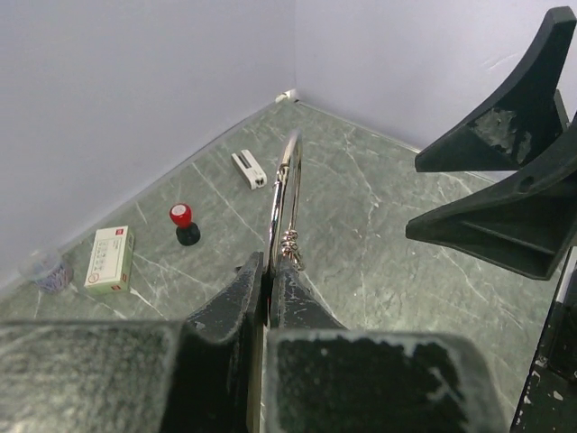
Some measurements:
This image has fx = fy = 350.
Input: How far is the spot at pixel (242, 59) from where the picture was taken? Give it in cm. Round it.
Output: 79 cm
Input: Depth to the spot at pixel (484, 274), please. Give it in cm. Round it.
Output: 58 cm
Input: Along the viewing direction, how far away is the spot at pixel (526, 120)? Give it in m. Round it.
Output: 0.22 m
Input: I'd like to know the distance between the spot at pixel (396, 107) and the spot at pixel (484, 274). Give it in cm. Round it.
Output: 43 cm
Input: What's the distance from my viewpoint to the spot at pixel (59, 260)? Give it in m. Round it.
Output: 0.57 m
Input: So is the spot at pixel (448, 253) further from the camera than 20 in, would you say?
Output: yes
